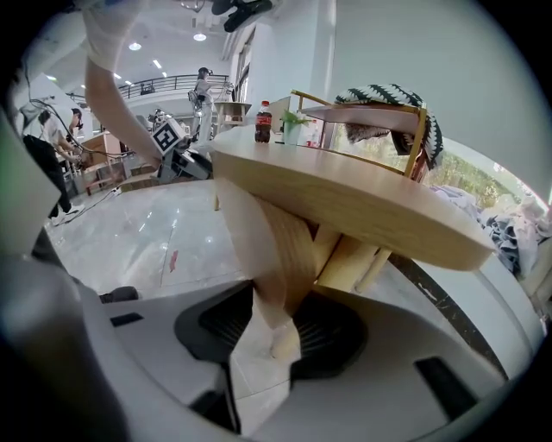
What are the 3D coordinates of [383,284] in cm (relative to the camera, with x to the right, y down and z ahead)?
(53.4, 31.4, 48.3)

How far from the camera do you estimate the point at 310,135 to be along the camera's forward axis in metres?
1.07

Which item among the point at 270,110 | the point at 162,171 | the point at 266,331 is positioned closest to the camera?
the point at 162,171

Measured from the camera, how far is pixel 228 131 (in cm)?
156.1

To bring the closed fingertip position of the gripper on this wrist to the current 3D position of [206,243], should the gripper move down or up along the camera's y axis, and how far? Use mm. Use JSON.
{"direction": "down", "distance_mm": 69}

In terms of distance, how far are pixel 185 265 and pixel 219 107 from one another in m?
2.40

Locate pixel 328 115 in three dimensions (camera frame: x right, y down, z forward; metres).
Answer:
(0.310, -0.589, 0.589)

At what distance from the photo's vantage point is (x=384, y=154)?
2.364ft

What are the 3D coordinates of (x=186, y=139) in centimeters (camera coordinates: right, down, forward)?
(-24.7, -22.9, 29.8)

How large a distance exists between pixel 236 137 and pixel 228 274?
5.808ft

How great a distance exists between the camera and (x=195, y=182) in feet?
4.34

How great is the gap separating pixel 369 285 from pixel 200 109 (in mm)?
2964

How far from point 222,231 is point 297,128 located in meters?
0.65

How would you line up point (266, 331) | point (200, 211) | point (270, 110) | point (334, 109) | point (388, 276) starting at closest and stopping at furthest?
point (266, 331) < point (334, 109) < point (388, 276) < point (200, 211) < point (270, 110)

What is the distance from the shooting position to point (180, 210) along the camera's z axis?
83.3 cm

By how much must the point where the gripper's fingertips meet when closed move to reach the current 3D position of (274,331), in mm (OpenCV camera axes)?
(12, 295, 225)

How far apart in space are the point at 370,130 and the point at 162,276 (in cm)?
127.5

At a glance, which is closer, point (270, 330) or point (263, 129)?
point (270, 330)

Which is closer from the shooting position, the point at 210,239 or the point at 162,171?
the point at 162,171

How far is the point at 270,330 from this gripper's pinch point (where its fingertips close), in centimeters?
37.1

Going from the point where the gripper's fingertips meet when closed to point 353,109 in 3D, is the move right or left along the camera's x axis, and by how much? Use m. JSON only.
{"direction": "right", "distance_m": 0.332}

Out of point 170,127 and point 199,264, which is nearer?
point 170,127

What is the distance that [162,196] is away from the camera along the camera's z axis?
0.99 m

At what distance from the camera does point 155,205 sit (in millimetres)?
837

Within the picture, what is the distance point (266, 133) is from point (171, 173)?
36.2cm

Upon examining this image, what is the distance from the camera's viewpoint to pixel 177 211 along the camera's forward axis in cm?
80.7

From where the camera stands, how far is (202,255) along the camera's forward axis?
0.55 m
